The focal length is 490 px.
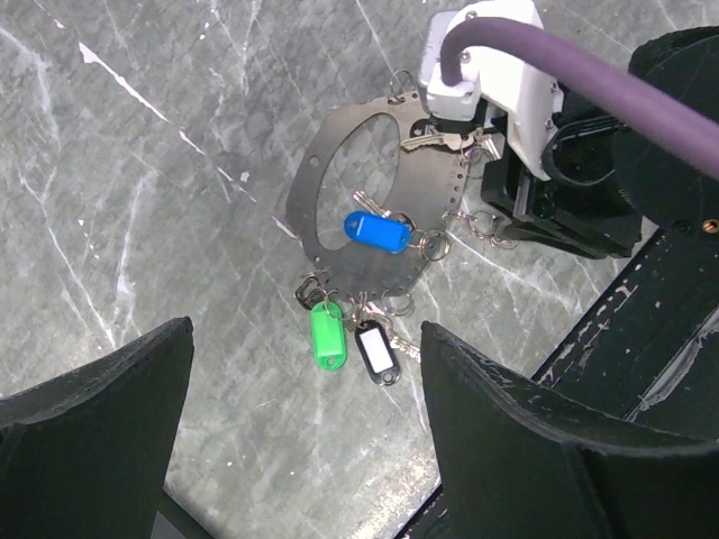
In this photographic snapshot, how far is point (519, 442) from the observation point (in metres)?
0.07

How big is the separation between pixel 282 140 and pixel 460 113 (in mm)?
187

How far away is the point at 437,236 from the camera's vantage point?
0.36 m

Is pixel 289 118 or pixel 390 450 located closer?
pixel 390 450

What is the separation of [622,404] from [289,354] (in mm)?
238

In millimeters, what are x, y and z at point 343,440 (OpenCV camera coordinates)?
(-12, 120, 339)

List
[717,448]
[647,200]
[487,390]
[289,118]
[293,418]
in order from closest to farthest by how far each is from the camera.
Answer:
1. [717,448]
2. [487,390]
3. [647,200]
4. [293,418]
5. [289,118]

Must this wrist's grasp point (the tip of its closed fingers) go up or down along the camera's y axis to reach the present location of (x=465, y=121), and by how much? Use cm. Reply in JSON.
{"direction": "up", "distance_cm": 8.5}

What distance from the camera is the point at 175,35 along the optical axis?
37.5 cm

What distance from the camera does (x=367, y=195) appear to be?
365 millimetres

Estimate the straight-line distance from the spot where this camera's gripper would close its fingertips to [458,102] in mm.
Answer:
121

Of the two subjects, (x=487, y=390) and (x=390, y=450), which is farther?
(x=390, y=450)

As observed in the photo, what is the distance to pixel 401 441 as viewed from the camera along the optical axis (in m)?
0.34

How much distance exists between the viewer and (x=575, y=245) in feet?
0.97

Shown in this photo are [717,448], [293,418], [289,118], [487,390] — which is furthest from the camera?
[289,118]

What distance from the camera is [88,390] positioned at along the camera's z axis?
0.283 ft

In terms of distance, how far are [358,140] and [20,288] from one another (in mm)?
276

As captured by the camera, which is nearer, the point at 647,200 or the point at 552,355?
the point at 647,200

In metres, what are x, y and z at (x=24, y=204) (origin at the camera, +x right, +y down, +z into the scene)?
(-0.255, -0.049, 0.349)

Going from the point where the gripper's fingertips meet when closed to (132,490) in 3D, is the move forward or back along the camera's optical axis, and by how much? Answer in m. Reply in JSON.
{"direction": "back", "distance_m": 0.050}

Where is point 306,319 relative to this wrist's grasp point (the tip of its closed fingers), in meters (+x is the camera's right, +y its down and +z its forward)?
(-0.023, 0.018, 0.201)

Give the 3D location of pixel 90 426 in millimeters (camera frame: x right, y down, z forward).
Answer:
(-47, 27, 81)

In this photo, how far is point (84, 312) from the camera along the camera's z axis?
0.34m

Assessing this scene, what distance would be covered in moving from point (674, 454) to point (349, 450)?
1.038ft

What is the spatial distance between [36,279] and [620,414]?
1.422 feet

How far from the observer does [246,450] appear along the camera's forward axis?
33.4 cm

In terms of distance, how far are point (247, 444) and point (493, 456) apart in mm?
283
